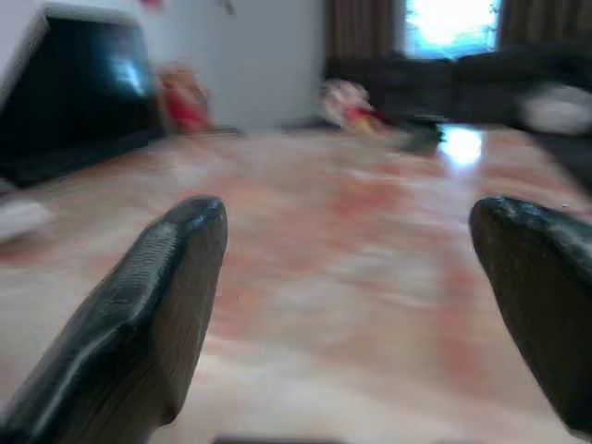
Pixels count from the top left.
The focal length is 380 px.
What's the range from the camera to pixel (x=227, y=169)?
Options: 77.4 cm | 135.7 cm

77.4 cm

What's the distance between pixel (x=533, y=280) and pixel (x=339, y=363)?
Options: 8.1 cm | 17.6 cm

17.6 cm

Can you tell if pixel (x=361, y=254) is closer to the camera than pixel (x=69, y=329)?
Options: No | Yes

No

